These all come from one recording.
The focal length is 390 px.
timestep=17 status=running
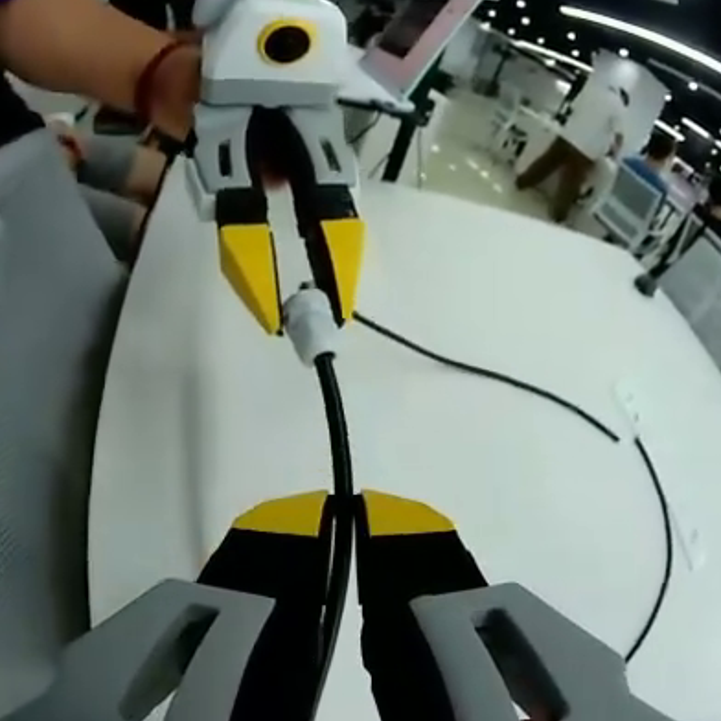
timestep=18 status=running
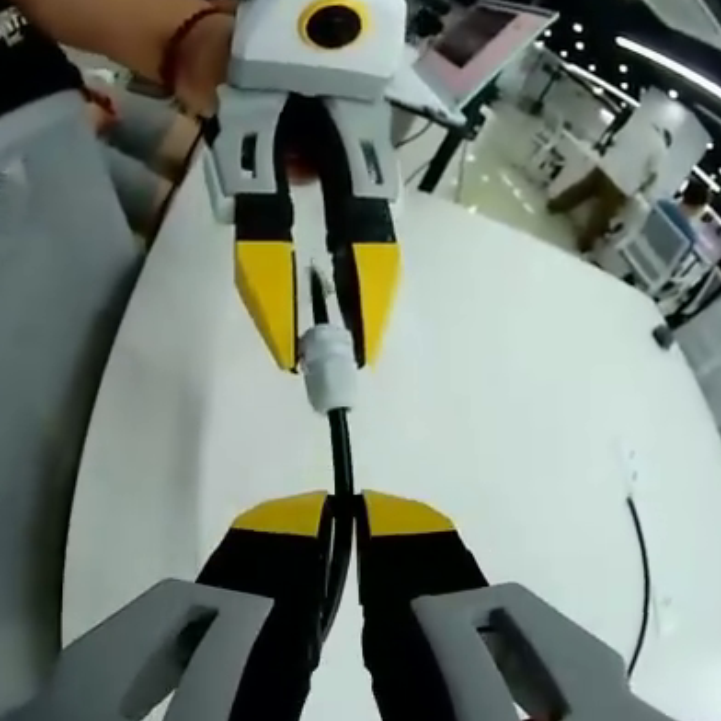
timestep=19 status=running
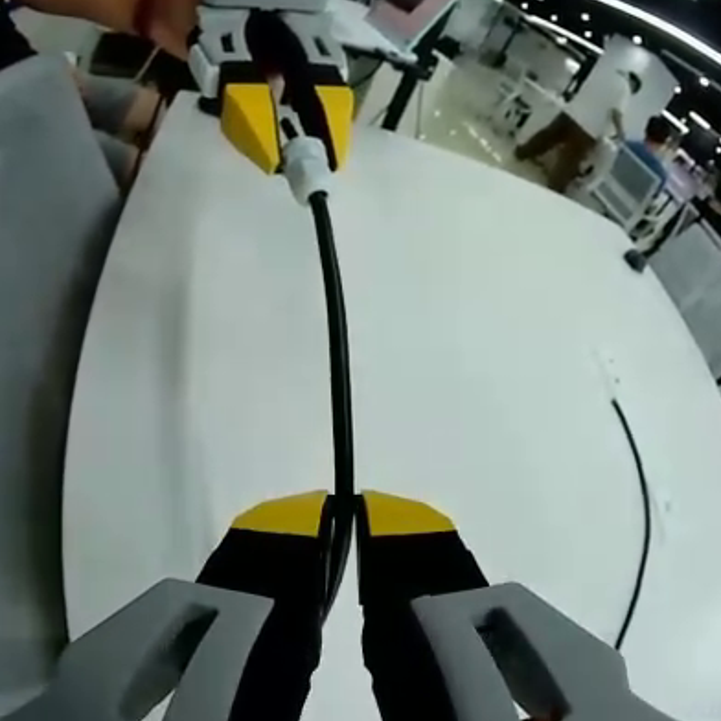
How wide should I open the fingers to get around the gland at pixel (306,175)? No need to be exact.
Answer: 2 centimetres
